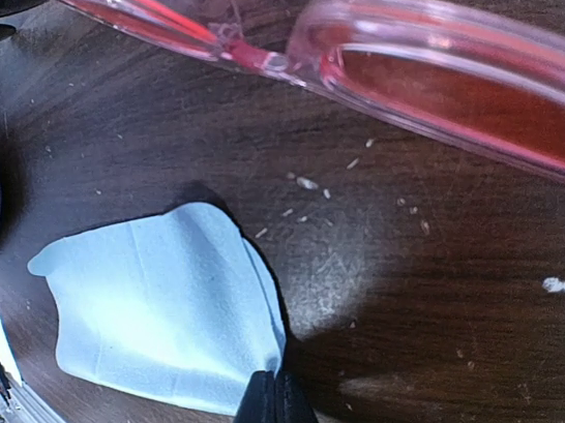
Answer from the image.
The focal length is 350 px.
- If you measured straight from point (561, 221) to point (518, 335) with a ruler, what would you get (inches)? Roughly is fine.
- 1 in.
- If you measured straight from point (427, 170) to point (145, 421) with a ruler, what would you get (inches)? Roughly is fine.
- 7 in.
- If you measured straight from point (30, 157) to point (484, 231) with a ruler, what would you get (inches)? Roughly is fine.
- 7 in.
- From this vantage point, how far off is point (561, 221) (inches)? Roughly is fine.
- 2 in.
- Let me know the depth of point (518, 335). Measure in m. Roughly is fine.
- 0.06 m.
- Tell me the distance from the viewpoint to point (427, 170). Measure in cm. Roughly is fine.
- 7 cm.
